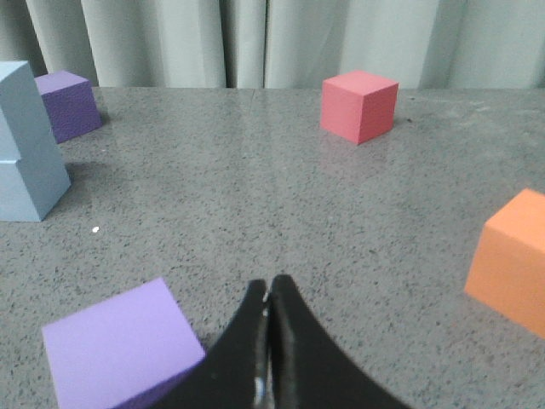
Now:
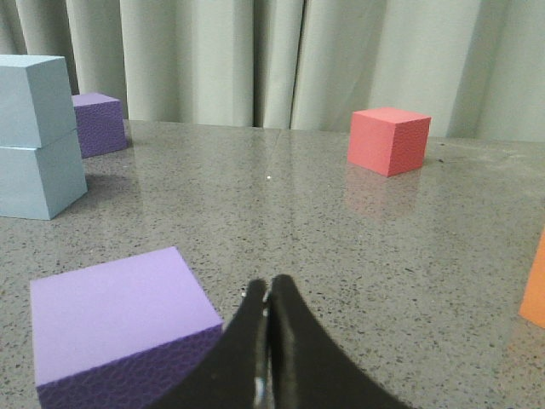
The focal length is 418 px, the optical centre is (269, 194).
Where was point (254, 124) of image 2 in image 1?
[227, 84]
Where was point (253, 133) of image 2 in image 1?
[227, 96]
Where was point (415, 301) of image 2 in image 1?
[376, 284]
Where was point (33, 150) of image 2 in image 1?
[14, 162]
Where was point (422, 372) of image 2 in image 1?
[379, 354]
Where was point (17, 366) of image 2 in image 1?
[38, 378]
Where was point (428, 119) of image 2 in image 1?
[396, 85]
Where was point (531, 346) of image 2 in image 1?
[471, 321]
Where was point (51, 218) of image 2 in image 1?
[42, 219]
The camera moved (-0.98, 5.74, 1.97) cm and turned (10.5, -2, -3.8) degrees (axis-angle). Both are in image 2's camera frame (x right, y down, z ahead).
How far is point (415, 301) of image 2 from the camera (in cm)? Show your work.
In image 1: (376, 284)
Lens distortion: small
Corrected for the turn = (376, 284) rotated by (-10.5, 2, 3.8) degrees = (389, 378)
Parallax in y = 378 - 301 = 77 px
Pixels from centre = 378 - 194 = 184 px
Depth = (focal length * move down - pixels from centre * move ahead) / parallax = (418 * 5.74 - 184 * 1.97) / 77 = (2399.32 - 362.48) / 77 = 2036.84 / 77 = 26.5 cm
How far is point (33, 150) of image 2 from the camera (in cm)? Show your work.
In image 1: (14, 162)
Lens distortion: small
Corrected for the turn = (14, 162) rotated by (-10.5, 2, 3.8) degrees = (34, 223)
Parallax in y = 223 - 150 = 73 px
Pixels from centre = 223 - 194 = 29 px
Depth = (focal length * move down - pixels from centre * move ahead) / parallax = (418 * 5.74 - 29 * 1.97) / 73 = (2399.32 - 57.13) / 73 = 2342.19 / 73 = 32.1 cm
